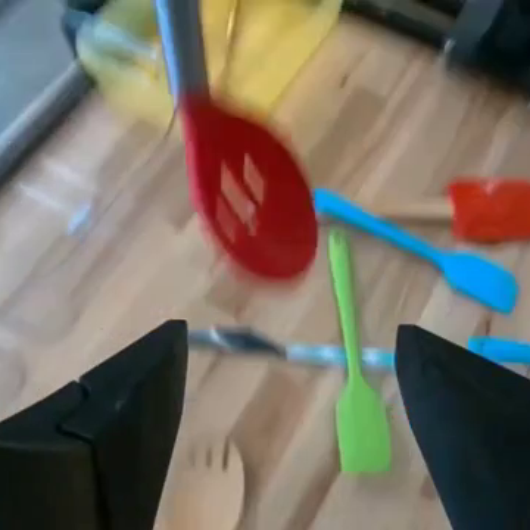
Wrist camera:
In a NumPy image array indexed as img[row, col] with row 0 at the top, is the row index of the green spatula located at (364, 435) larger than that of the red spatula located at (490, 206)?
yes
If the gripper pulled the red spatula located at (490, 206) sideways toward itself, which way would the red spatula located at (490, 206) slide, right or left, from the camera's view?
left
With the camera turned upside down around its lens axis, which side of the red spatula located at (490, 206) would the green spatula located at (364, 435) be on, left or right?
right
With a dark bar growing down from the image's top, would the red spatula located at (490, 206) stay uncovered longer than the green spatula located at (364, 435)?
no
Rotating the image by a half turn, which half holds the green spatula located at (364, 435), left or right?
left
